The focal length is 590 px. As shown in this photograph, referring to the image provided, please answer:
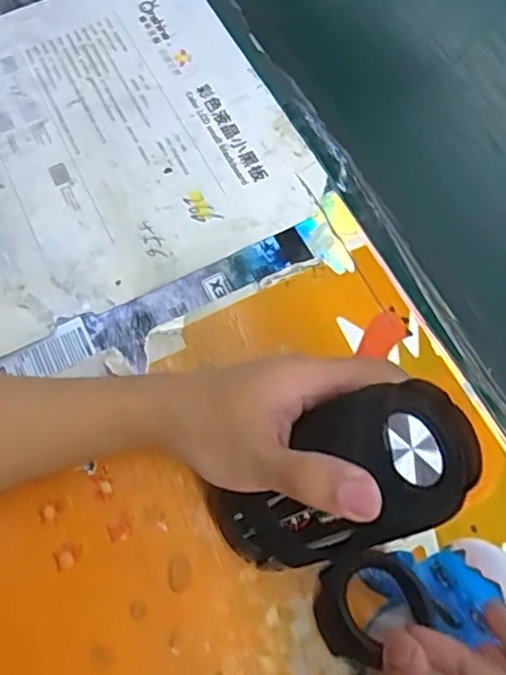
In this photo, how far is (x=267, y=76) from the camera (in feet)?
1.68

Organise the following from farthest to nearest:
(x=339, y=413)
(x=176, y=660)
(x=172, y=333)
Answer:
(x=172, y=333), (x=176, y=660), (x=339, y=413)

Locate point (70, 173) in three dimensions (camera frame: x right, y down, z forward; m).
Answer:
(-0.154, -0.140, 0.464)

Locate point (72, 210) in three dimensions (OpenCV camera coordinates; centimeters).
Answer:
(-14.8, -10.5, 45.6)

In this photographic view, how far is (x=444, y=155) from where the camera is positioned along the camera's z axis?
3.469ft

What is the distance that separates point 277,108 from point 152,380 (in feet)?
0.91

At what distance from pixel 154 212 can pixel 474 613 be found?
1.100 feet

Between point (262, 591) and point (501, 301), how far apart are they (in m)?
0.82

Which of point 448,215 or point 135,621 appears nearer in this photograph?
point 135,621

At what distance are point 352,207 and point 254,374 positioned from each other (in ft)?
0.70

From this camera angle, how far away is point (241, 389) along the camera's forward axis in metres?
0.34

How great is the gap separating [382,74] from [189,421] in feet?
3.31

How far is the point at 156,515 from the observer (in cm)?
41.5

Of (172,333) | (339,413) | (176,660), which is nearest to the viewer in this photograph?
(339,413)

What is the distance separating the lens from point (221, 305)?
45.6 cm

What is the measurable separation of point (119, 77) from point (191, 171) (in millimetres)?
118

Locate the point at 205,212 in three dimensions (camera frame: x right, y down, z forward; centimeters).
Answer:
(-4.0, -10.4, 47.2)

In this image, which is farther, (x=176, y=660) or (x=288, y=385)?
(x=176, y=660)

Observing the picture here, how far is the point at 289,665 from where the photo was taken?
1.352ft

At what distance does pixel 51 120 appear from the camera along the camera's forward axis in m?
0.47

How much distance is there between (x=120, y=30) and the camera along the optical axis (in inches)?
19.90

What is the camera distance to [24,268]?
43.7 cm

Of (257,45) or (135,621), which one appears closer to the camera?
(135,621)
